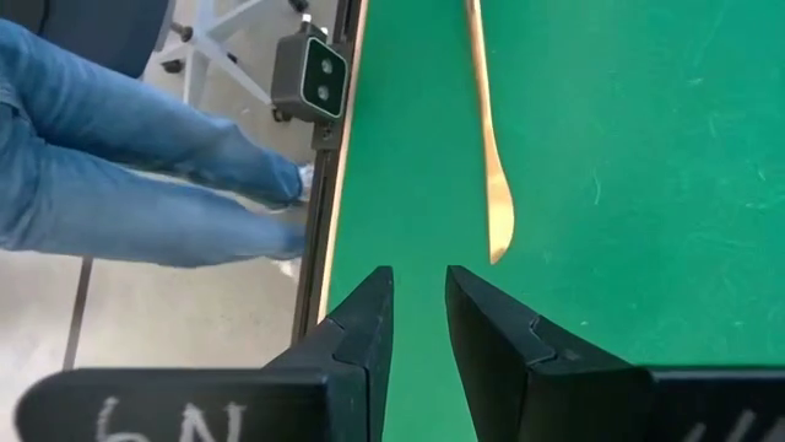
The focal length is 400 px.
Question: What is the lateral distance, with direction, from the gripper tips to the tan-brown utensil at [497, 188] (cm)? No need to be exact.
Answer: Right 5 cm.

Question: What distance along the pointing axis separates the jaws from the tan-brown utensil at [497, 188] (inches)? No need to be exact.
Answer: 5 in.

